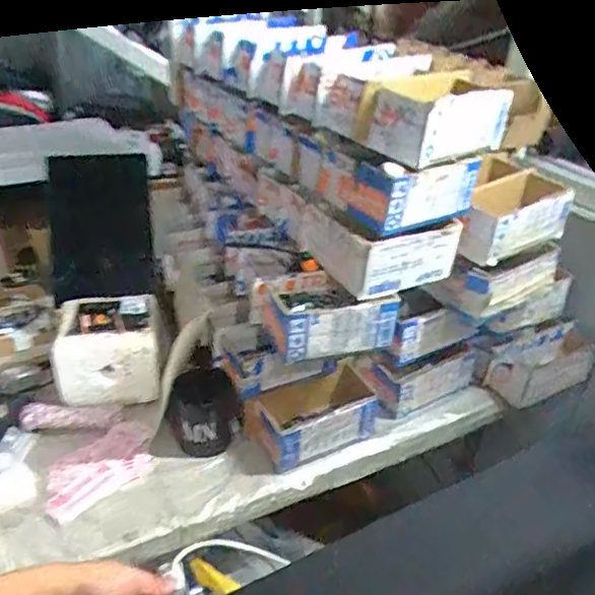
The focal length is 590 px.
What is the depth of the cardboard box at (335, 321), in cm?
75.3
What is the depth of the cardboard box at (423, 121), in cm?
69.8
